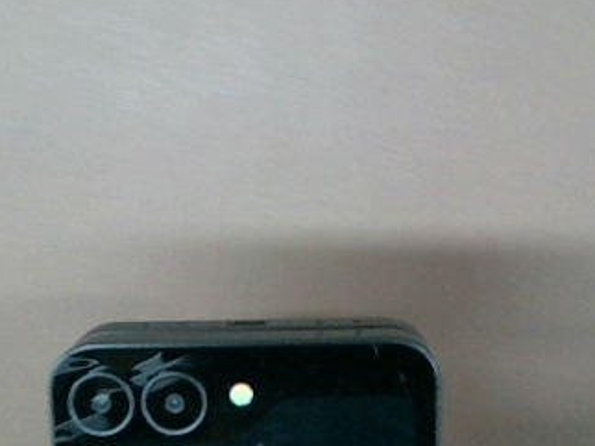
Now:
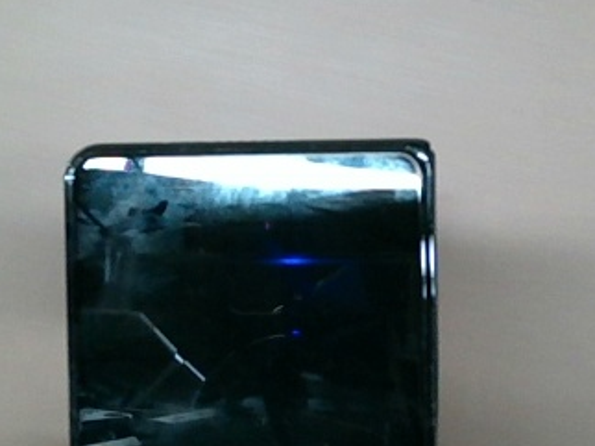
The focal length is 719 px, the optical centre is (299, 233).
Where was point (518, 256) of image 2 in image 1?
out of view
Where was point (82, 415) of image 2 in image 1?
moved
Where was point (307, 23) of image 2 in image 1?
out of view
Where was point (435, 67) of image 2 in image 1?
out of view
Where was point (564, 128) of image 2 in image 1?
out of view
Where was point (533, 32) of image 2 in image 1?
out of view
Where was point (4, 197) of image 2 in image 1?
out of view
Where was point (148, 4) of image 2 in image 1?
out of view
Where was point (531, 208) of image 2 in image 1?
out of view
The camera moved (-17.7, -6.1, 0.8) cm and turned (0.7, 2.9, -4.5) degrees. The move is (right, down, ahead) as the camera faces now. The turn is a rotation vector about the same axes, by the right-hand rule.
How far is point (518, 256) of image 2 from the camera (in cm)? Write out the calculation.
Match in image 1: out of view, so can't triangulate
Estimated depth ~ 20.9 cm
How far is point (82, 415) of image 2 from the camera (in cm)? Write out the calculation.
Match in image 1: it moved, so can't triangulate
Estimated depth ~ 13.1 cm
